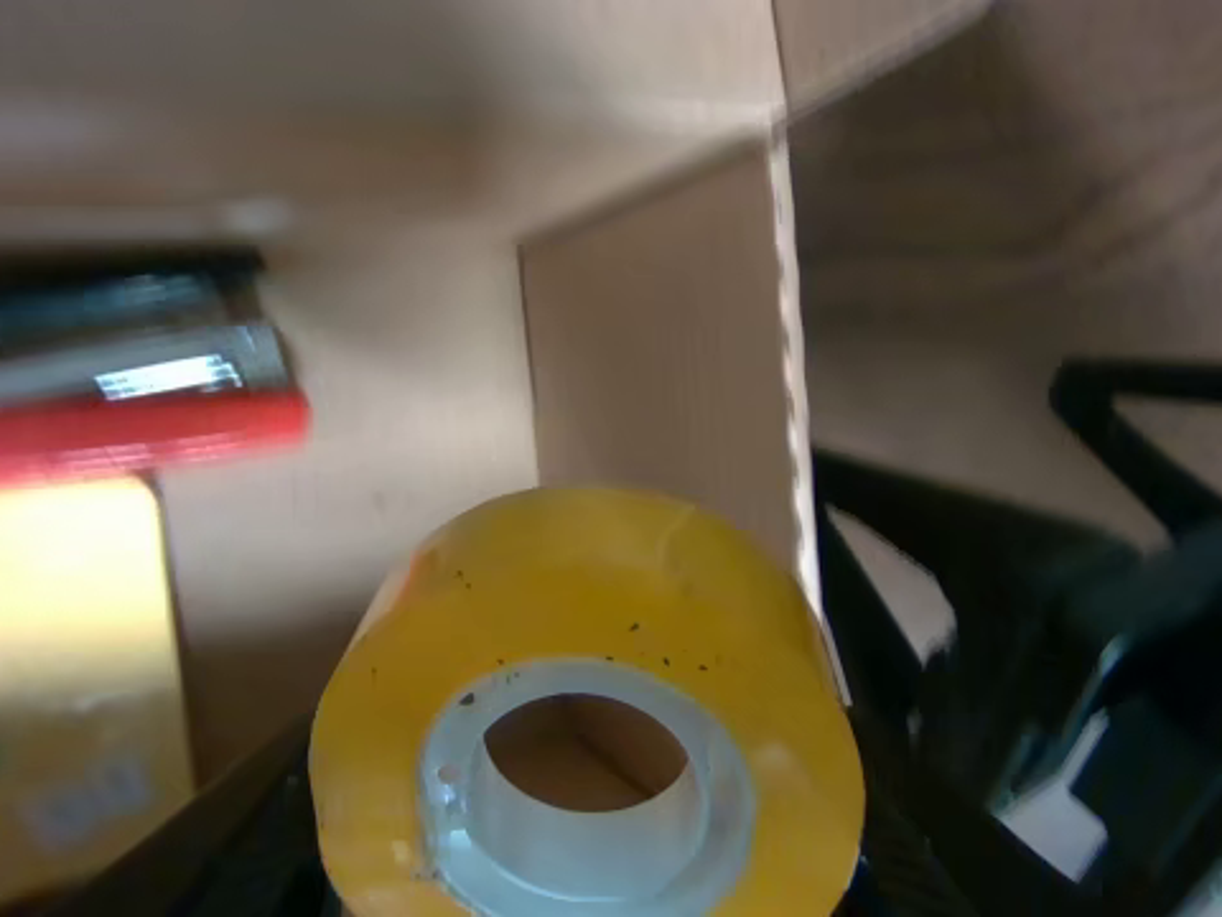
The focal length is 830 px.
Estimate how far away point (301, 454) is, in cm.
19.1
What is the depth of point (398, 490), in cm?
20.2
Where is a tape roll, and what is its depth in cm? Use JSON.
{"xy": [586, 760], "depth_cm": 21.3}
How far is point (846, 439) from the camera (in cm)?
26.6
